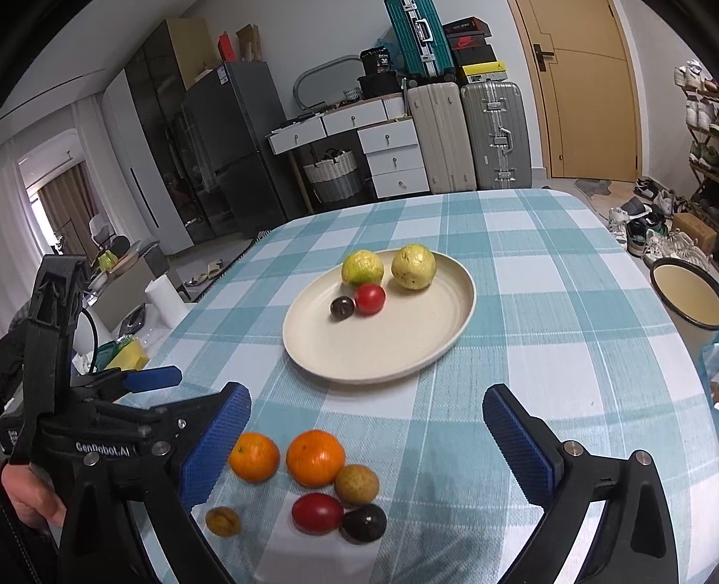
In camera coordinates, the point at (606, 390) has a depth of 150 millimeters.
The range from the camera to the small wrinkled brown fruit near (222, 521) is 136 millimeters.
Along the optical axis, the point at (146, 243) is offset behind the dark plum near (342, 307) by 1151 millimeters.
